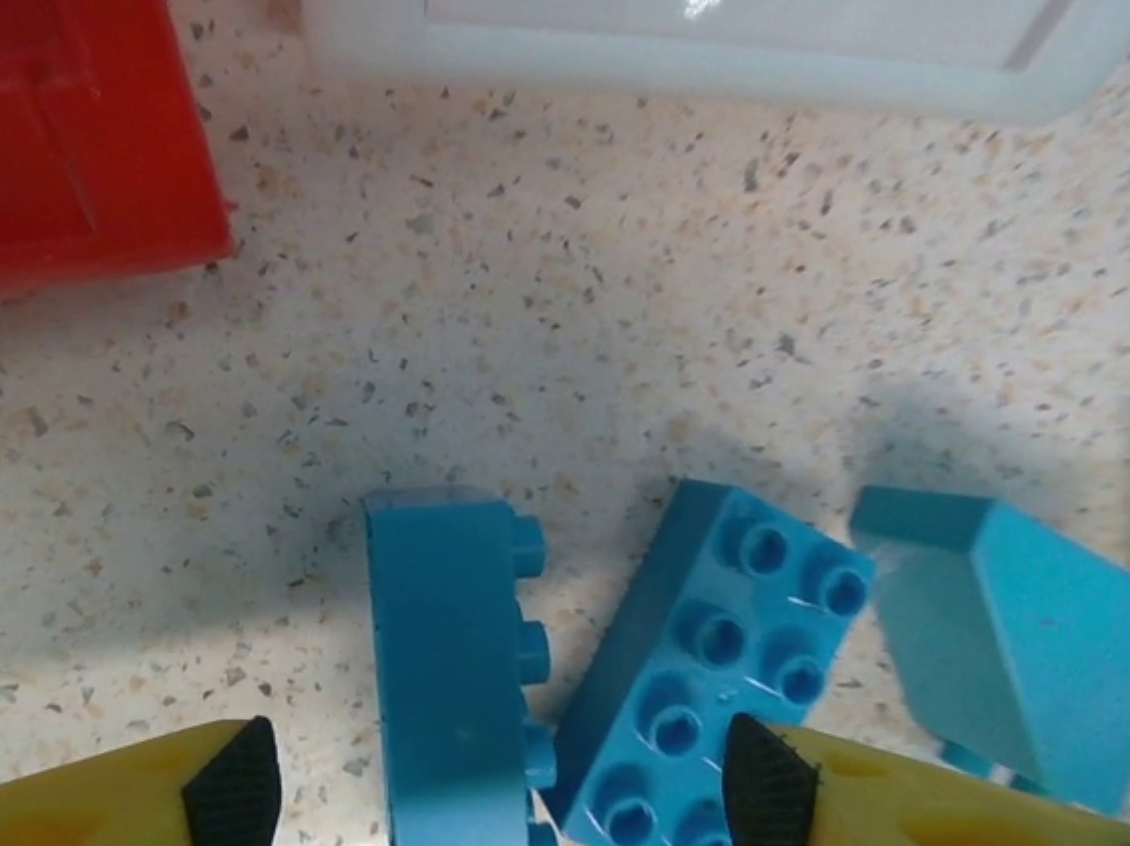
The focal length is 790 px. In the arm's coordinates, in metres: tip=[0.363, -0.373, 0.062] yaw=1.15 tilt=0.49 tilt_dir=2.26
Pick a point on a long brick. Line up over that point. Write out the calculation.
Long brick: pixel (455, 740)
Where the gripper would land: (478, 718)
Error right in the image ≈ -0.003 m
Error up in the image ≈ -0.003 m
Image right, in the arm's axes = (cos(yaw), sin(yaw)) = (cos(1.15), sin(1.15)) = (0.408, 0.913)
Image up, in the arm's axes = (-sin(yaw), cos(yaw)) = (-0.913, 0.408)
Move = error right * image right + error up * image up = -0.003 * (0.408, 0.913) + (-0.003) * (-0.913, 0.408) = (0.002, -0.004) m
Goal = tip + move = (0.363, -0.373) + (0.002, -0.004) = (0.365, -0.377) m
Length of the move = sqrt(0.002^2 + (-0.004)^2) = 0.004 m
Already lined up (within 0.02 m)? 0.004 < 0.02, so yes
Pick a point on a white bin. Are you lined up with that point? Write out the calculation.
White bin: pixel (714, 43)
Where the gripper would land: (478, 718)
Error right in the image ≈ 0.033 m
Error up in the image ≈ 0.093 m
Image right, in the arm's axes = (cos(yaw), sin(yaw)) = (cos(1.15), sin(1.15)) = (0.408, 0.913)
Image up, in the arm's axes = (-sin(yaw), cos(yaw)) = (-0.913, 0.408)
Move = error right * image right + error up * image up = 0.033 * (0.408, 0.913) + 0.093 * (-0.913, 0.408) = (-0.071, 0.068) m
Goal = tip + move = (0.363, -0.373) + (-0.071, 0.068) = (0.292, -0.305) m
Length of the move = sqrt((-0.071)^2 + 0.068^2) = 0.098 m
Lined up (within 0.02 m)? 0.098 >= 0.02, so no
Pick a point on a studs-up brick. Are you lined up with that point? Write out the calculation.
Studs-up brick: pixel (714, 688)
Where the gripper would land: (478, 718)
Error right in the image ≈ 0.042 m
Error up in the image ≈ -0.002 m
Image right, in the arm's axes = (cos(yaw), sin(yaw)) = (cos(1.15), sin(1.15)) = (0.408, 0.913)
Image up, in the arm's axes = (-sin(yaw), cos(yaw)) = (-0.913, 0.408)
Move = error right * image right + error up * image up = 0.042 * (0.408, 0.913) + (-0.002) * (-0.913, 0.408) = (0.019, 0.038) m
Goal = tip + move = (0.363, -0.373) + (0.019, 0.038) = (0.382, -0.335) m
Length of the move = sqrt(0.019^2 + 0.038^2) = 0.042 m
Lined up (within 0.02 m)? 0.042 >= 0.02, so no
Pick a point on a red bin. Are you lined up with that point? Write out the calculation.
Red bin: pixel (13, 135)
Where the gripper would land: (478, 718)
Error right in the image ≈ -0.053 m
Error up in the image ≈ 0.072 m
Image right, in the arm's axes = (cos(yaw), sin(yaw)) = (cos(1.15), sin(1.15)) = (0.408, 0.913)
Image up, in the arm's axes = (-sin(yaw), cos(yaw)) = (-0.913, 0.408)
Move = error right * image right + error up * image up = -0.053 * (0.408, 0.913) + 0.072 * (-0.913, 0.408) = (-0.087, -0.019) m
Goal = tip + move = (0.363, -0.373) + (-0.087, -0.019) = (0.276, -0.392) m
Length of the move = sqrt((-0.087)^2 + (-0.019)^2) = 0.089 m
Lined up (within 0.02 m)? 0.089 >= 0.02, so no
